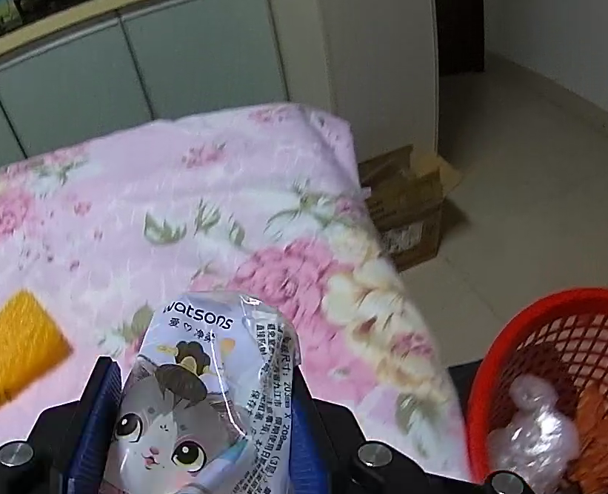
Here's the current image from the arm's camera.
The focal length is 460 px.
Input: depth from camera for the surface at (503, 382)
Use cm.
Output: The surface at (503, 382) sits about 27.0 cm away.
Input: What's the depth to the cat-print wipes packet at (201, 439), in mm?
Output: The depth is 92 mm.
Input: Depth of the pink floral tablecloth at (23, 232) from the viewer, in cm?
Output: It's roughly 34.9 cm from the lens.
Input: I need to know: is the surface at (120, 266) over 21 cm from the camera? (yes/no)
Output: yes
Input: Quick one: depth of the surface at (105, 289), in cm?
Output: Close to 28.9 cm.
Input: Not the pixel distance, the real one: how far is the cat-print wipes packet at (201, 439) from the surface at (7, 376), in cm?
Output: I get 20.1 cm.
